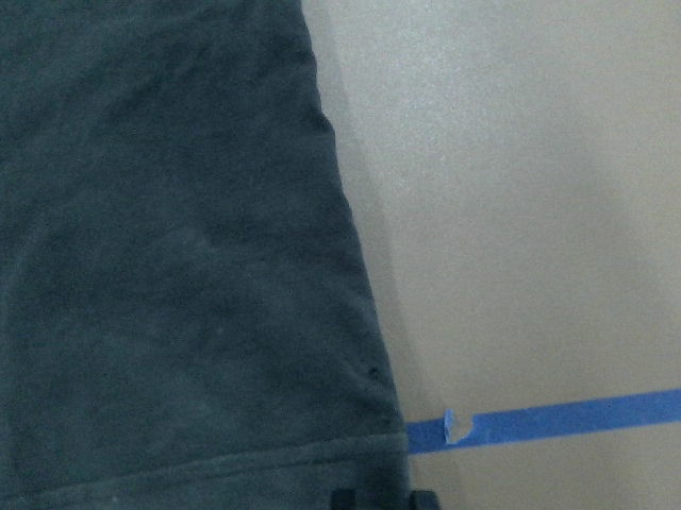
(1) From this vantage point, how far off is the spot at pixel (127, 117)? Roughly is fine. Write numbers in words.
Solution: Twenty centimetres.
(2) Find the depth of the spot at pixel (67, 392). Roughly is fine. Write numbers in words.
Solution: Seventeen centimetres.
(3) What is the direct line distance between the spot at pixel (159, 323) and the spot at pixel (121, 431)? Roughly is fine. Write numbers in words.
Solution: Four centimetres.
